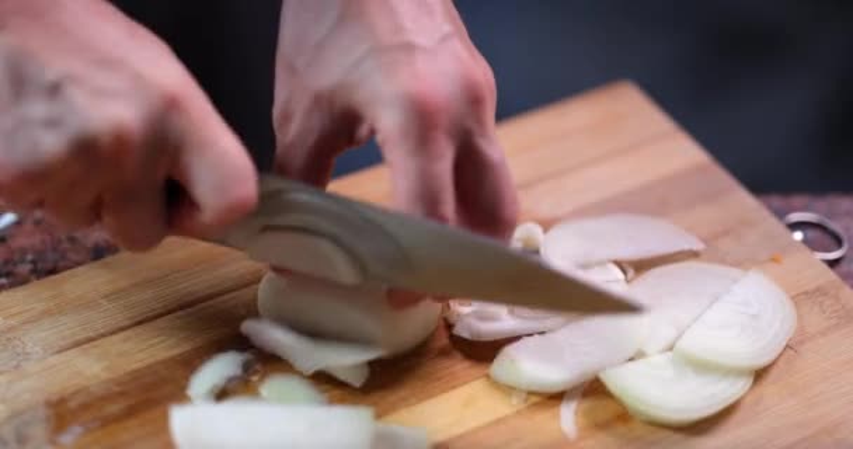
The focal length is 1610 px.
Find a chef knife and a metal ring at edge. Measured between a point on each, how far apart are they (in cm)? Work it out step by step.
Chef knife: at (403, 250), depth ~ 70.2 cm
Metal ring at edge: at (827, 228), depth ~ 89.8 cm
Difference across the image ~ 23.3 cm
Depth difference = 89.8 - 70.2 = 19.6 cm
Straight-line distance = sqrt(difference across the image**2 + depth difference**2) = sqrt(23.3**2 + 19.6**2) = 30.4 cm
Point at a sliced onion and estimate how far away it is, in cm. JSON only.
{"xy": [345, 312], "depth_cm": 75.8}
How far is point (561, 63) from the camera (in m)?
1.108
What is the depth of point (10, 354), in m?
0.775
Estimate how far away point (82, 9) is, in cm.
66.2
